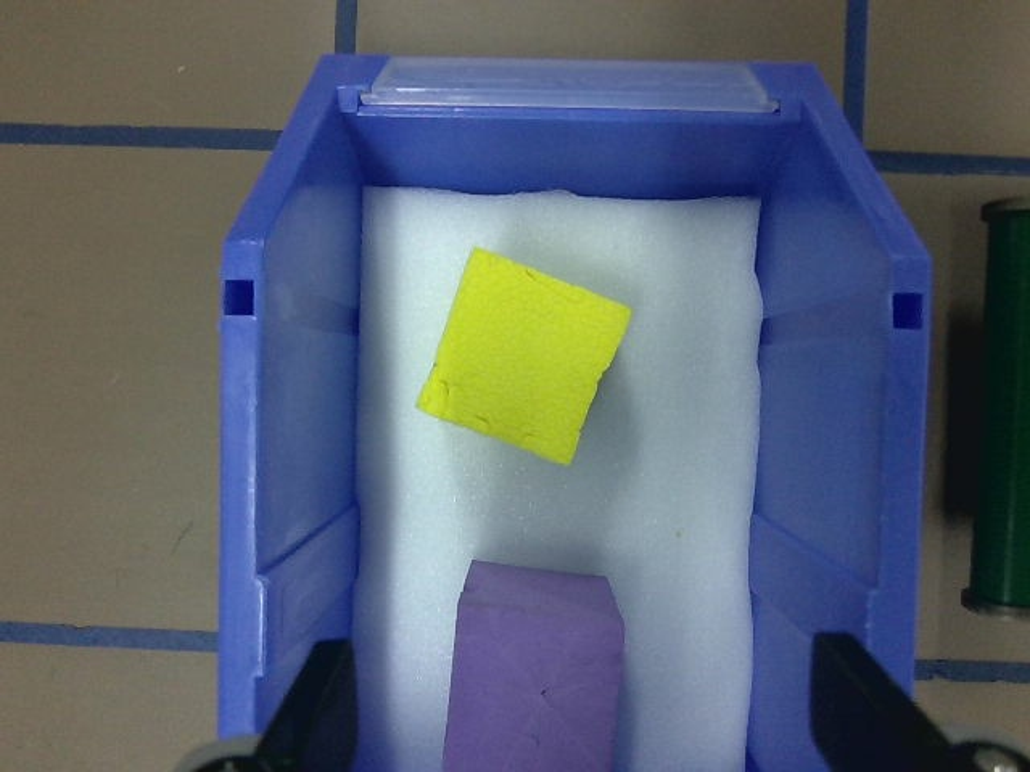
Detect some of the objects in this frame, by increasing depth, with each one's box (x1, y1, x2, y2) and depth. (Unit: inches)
- blue plastic bin: [219, 56, 930, 772], 9.5 in
- yellow foam cube: [417, 248, 631, 465], 10.1 in
- purple block: [444, 561, 624, 772], 10.2 in

